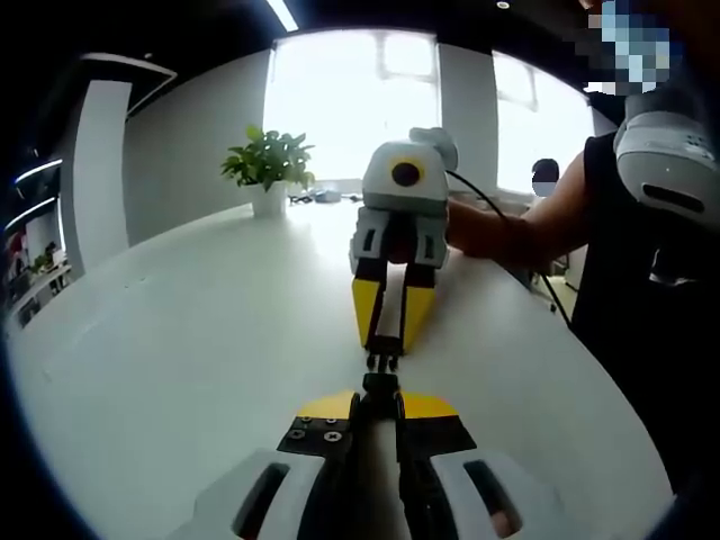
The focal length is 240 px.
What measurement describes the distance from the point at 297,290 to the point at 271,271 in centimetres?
8.0

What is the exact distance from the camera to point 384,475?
0.086 meters

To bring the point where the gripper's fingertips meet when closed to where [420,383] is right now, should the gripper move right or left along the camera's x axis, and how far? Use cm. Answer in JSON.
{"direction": "right", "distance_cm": 3.5}

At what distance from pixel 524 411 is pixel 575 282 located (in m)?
2.429

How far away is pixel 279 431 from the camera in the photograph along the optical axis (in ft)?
0.349

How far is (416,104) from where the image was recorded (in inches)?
70.32

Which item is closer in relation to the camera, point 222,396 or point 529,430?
point 529,430

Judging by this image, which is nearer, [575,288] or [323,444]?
[323,444]

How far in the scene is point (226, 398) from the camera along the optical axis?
4.75 inches

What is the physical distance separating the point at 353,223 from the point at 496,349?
1.704 ft

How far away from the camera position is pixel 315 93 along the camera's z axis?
1.736 m

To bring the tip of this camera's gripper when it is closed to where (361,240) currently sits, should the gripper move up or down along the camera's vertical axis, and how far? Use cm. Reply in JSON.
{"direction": "up", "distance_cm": 8.7}

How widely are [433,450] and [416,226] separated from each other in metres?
0.185

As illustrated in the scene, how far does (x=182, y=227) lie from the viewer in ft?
2.492

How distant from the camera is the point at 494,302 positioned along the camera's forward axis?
9.44 inches

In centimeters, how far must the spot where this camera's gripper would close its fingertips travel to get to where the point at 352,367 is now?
3.7

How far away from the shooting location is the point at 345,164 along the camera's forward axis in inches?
81.22

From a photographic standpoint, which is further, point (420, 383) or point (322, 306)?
point (322, 306)

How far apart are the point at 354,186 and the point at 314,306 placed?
79.89 inches

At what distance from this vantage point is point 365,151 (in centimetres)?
200.9

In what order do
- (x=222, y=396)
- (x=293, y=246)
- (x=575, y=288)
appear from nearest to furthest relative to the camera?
(x=222, y=396), (x=293, y=246), (x=575, y=288)

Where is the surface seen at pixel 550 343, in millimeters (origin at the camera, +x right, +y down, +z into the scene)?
(165, 56, 167)

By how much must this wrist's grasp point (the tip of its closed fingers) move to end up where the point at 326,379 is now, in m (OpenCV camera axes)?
(-0.027, 0.014, 0.022)

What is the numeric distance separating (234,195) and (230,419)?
249.9cm

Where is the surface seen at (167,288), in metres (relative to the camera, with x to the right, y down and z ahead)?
(-0.304, 0.009, 0.257)

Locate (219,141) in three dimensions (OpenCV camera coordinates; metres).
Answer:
(-1.544, -1.442, 1.745)

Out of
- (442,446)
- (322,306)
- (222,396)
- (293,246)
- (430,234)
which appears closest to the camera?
(442,446)
